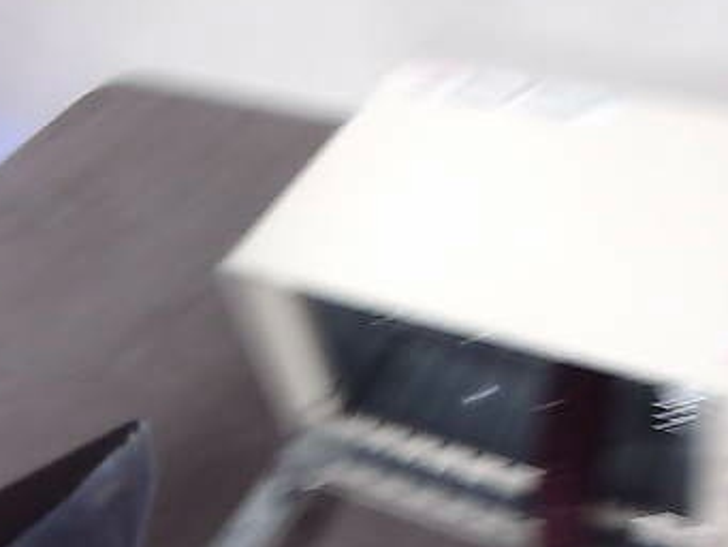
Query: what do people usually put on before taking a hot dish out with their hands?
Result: Oven mitts
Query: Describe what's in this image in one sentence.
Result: A blurry shot of a white, box-shaped appliance with a dark front, sitting on a brownish-grey surface against a pale background.
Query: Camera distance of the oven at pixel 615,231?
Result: Roughly 52.4 centimeters.
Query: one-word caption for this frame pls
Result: Appliance
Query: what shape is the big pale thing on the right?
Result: It's boxy, with a flat top and straight edges.
